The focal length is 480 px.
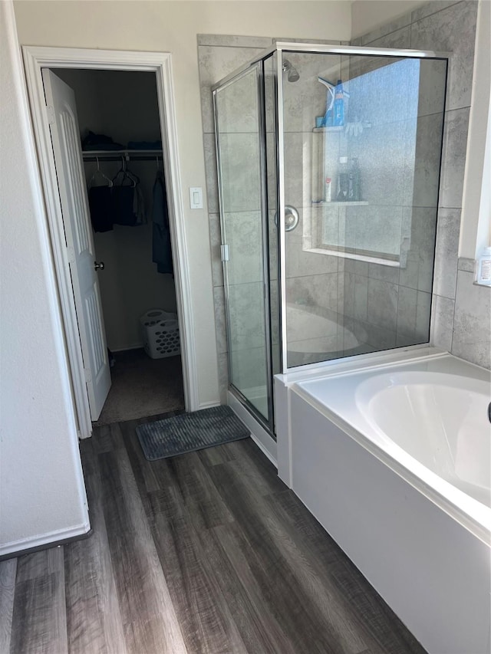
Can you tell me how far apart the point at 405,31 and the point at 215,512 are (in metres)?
2.52

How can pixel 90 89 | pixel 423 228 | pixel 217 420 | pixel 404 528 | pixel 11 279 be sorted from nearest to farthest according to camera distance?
pixel 404 528
pixel 11 279
pixel 423 228
pixel 217 420
pixel 90 89

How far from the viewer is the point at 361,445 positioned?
1.70 metres

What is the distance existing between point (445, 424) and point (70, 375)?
209cm

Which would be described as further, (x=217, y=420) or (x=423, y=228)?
(x=217, y=420)

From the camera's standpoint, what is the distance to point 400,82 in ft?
7.61

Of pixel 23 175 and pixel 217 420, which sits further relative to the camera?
pixel 217 420

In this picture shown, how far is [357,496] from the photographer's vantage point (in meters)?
1.75

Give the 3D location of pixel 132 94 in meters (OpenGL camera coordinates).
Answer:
(-0.97, 1.99, -4.11)

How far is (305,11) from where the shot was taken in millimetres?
2750

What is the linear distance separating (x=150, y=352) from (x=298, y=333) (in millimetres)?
2121

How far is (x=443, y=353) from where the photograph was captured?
2.40 m

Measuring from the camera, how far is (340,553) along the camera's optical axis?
1.91 m

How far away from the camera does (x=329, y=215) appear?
2.64 metres

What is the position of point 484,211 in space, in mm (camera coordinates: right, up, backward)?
(1048, 508, -2104)

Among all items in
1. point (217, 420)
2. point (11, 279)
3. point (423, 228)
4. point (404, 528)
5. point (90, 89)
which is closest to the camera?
point (404, 528)

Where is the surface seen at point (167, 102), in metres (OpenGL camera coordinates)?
(-0.43, 1.24, -2.64)

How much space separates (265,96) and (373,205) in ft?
2.67

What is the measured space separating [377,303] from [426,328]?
31 centimetres

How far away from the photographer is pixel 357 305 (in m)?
2.71

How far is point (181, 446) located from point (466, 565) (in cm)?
178

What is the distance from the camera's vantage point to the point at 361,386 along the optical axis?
212 cm

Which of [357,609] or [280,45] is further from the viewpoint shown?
[280,45]
